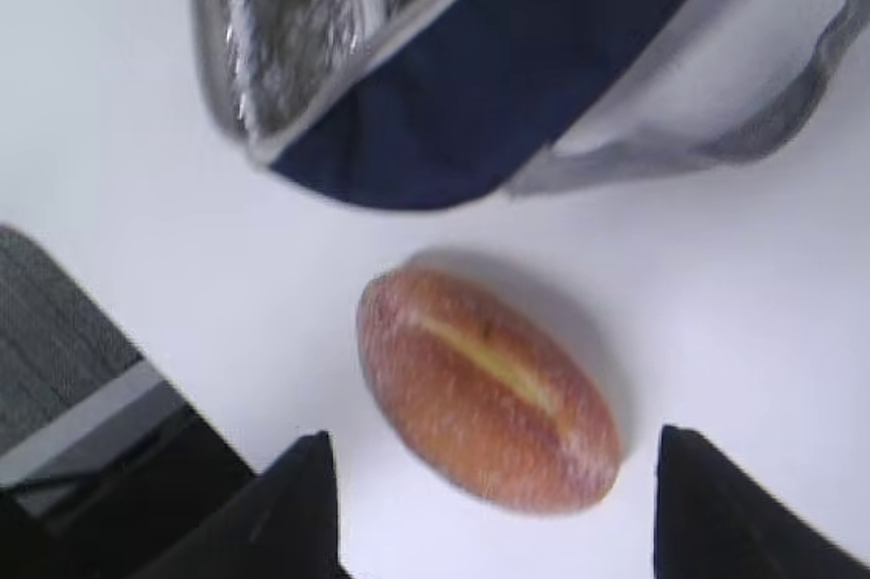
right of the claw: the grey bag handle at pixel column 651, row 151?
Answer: yes
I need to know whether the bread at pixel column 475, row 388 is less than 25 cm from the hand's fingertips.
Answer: yes
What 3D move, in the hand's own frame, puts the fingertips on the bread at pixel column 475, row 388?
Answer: 0.004 m left / 0.053 m down / 0.127 m forward
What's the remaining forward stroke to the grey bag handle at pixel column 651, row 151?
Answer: roughly 0.194 m
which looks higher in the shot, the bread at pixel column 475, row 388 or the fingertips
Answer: the bread at pixel column 475, row 388
